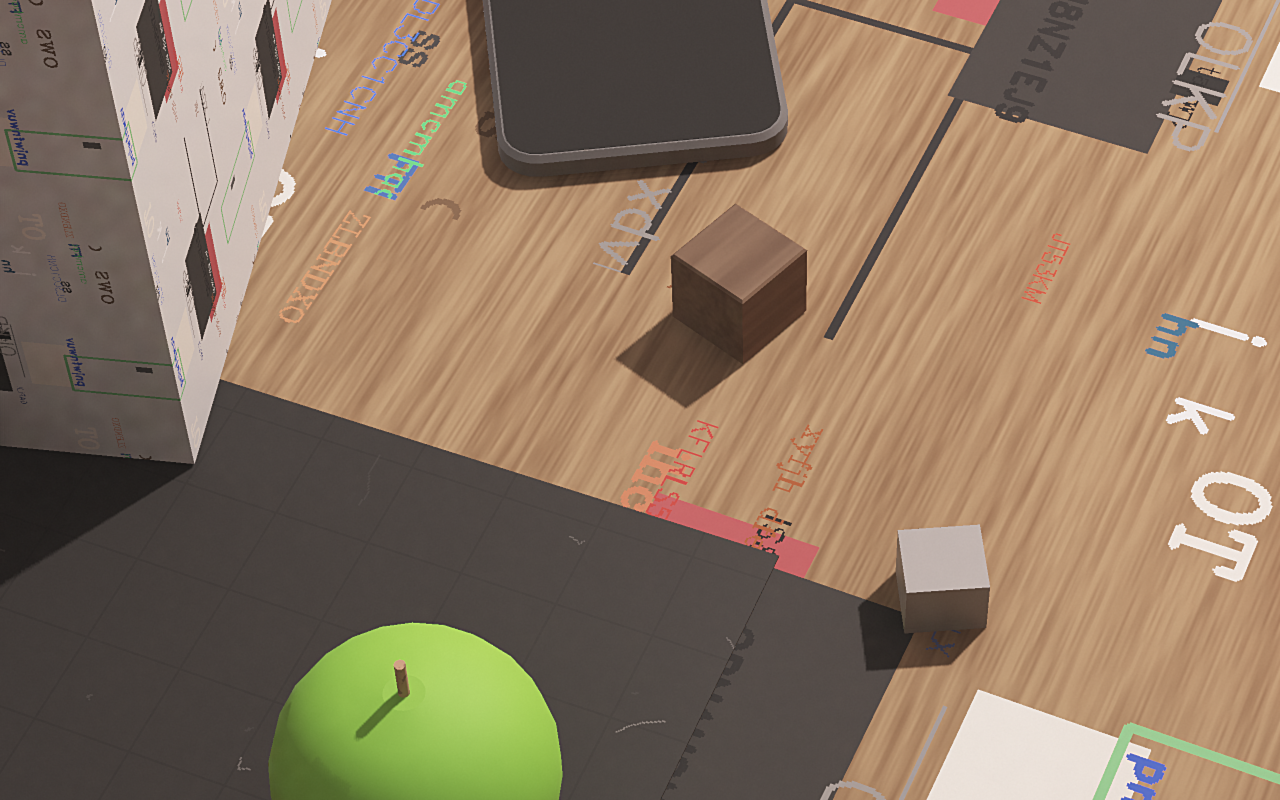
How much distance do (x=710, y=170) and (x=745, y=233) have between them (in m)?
0.051

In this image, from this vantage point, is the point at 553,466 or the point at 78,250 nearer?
the point at 78,250

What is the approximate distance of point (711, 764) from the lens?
71.6cm

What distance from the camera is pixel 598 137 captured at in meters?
0.831

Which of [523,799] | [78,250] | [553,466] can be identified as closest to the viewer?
[523,799]

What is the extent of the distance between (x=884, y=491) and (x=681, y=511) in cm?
4.9

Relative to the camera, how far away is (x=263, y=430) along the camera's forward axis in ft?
2.563

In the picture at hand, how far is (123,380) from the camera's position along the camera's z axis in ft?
2.469

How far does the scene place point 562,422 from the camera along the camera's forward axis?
2.562ft

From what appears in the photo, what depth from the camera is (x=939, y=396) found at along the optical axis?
0.782m

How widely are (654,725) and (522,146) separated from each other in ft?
0.590

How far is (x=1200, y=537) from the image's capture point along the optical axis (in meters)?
0.752

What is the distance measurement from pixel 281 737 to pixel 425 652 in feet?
0.116

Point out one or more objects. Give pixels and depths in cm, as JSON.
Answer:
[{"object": "block", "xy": [942, 579], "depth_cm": 72.7}]

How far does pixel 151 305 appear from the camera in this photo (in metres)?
0.730

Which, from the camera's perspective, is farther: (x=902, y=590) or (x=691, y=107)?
(x=691, y=107)

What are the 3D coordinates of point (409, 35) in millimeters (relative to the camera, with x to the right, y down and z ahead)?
(-63, -100, 870)

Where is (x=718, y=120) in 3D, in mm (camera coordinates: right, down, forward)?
(21, -73, 834)
